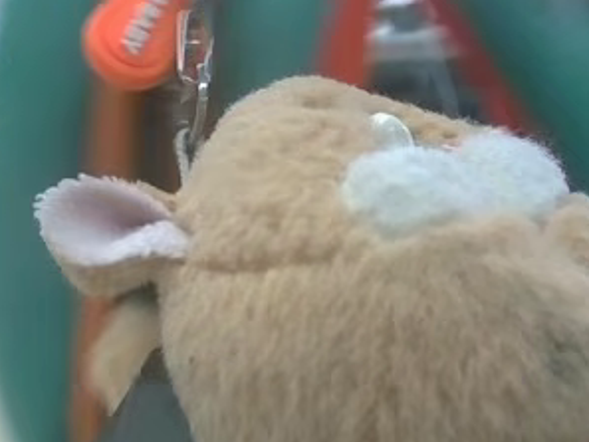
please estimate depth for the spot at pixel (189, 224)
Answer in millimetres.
roughly 77 mm
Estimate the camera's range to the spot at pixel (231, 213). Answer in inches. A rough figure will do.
roughly 3 in
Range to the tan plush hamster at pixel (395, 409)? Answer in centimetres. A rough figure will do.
roughly 6 cm
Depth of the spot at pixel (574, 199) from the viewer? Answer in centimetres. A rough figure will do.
roughly 8 cm
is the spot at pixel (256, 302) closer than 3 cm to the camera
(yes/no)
no
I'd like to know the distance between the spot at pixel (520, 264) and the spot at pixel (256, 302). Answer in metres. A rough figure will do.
roughly 0.02 m
